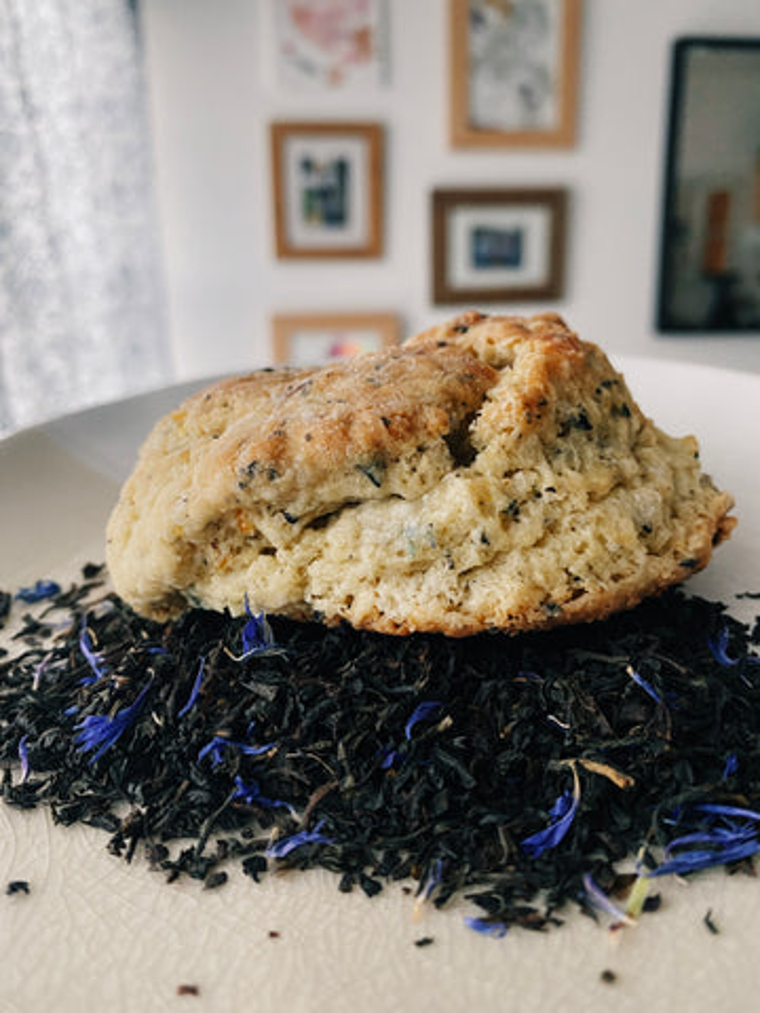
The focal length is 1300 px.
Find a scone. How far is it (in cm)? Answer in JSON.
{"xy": [416, 490], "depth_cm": 20.3}
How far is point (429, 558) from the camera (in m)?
0.20
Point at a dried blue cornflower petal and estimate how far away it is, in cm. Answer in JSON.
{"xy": [558, 824], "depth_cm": 18.4}
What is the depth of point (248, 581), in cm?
20.9
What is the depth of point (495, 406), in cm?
21.0
